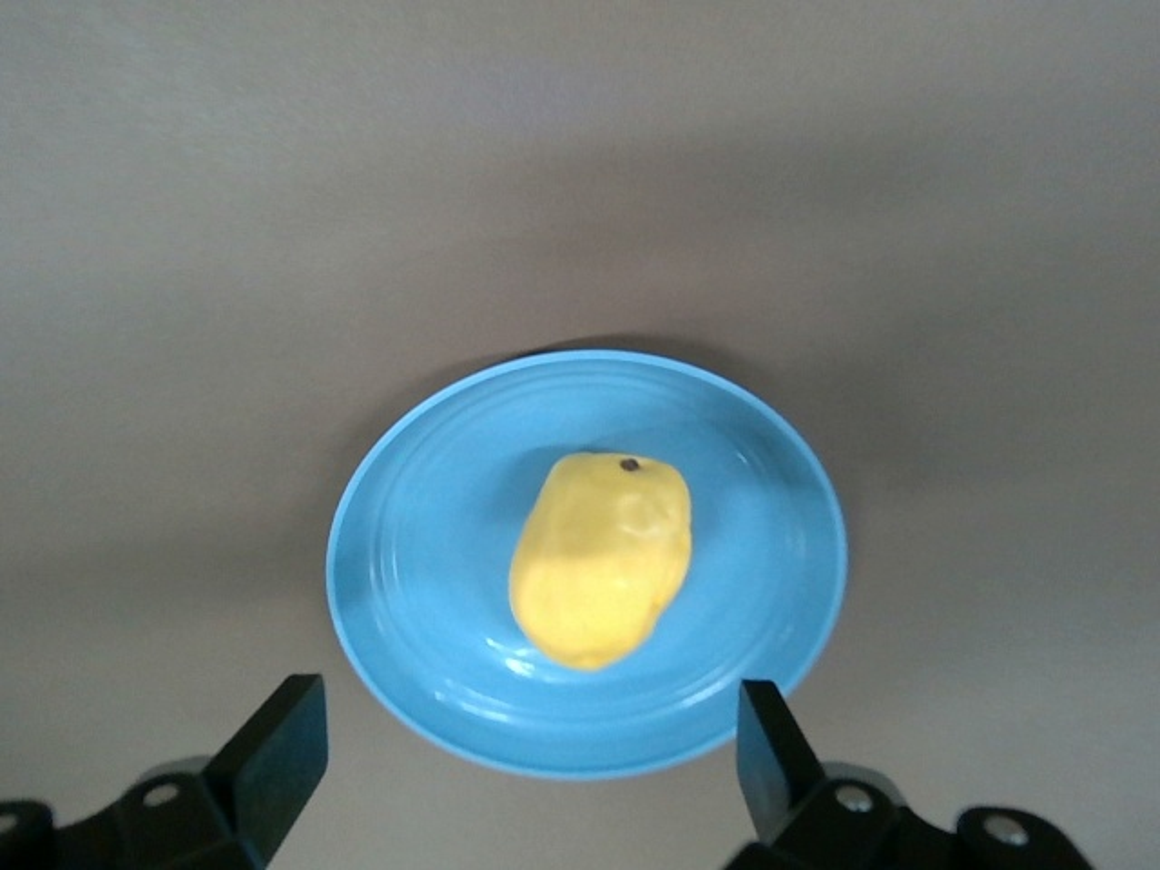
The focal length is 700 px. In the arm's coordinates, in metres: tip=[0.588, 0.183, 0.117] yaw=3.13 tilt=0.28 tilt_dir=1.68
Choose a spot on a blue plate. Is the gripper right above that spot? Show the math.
Blue plate: pixel (437, 502)
Spot straight below the gripper: (541, 520)
Offset right in the image: about -0.041 m
Offset up in the image: about -0.010 m (as if seen from straight overhead; perspective puts the point's pixel above the landing spot)
Image right, in the arm's axes = (cos(yaw), sin(yaw)) = (cos(3.13), sin(3.13)) = (-1.000, 0.012)
Image up, in the arm's axes = (-sin(yaw), cos(yaw)) = (-0.012, -1.000)
Move = offset right * image right + offset up * image up = -0.041 * (-1.000, 0.012) + (-0.010) * (-0.012, -1.000) = (0.041, 0.010) m
Goal = tip + move = (0.588, 0.183) + (0.041, 0.010) = (0.629, 0.193) m
Length of the move = sqrt(0.041^2 + 0.010^2) = 0.042 m
Lined up (within 0.02 m)? 0.042 >= 0.02, so no
